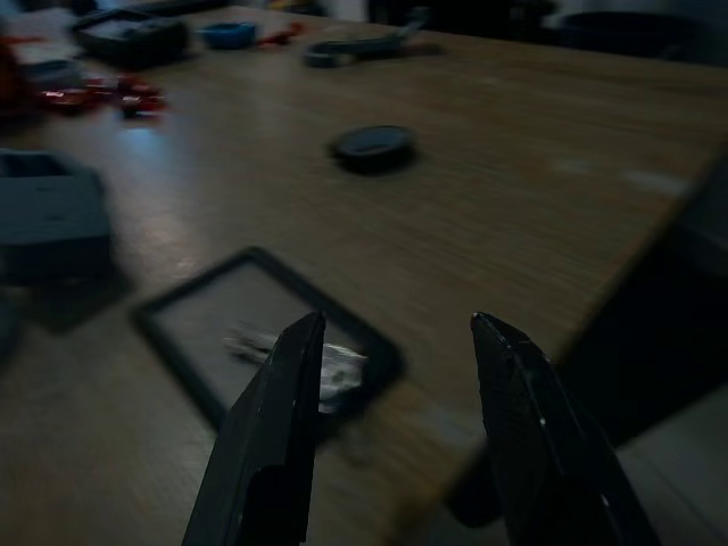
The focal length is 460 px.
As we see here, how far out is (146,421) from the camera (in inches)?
6.28

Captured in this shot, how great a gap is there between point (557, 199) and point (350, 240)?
0.386 feet

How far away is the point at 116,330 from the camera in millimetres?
196

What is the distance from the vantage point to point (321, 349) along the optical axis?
0.103 meters

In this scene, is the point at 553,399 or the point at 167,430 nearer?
the point at 553,399

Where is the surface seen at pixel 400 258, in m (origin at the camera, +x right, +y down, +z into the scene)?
(0.018, -0.008, 0.220)

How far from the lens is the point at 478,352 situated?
0.354ft

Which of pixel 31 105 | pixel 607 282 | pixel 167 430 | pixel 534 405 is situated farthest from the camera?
pixel 31 105

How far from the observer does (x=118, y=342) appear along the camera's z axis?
190 millimetres

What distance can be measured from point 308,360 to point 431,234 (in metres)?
0.156

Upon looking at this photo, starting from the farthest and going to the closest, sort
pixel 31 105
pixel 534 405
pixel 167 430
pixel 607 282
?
pixel 31 105, pixel 607 282, pixel 167 430, pixel 534 405

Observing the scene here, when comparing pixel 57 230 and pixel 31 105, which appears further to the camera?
pixel 31 105

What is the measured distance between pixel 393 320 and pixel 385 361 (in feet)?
0.078

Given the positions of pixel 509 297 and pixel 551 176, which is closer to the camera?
pixel 509 297

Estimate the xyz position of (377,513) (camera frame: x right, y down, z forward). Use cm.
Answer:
(0.4, 6.9, 13.1)

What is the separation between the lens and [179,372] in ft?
0.567

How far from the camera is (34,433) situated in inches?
6.24

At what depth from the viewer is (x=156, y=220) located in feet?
0.864

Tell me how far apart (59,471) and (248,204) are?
6.58 inches

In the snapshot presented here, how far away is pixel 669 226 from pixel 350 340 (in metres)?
0.178

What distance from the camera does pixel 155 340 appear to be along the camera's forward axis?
0.187 metres

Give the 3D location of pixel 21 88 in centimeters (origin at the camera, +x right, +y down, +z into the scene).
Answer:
(-32.7, -18.0, 42.6)

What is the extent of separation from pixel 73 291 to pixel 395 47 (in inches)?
16.19
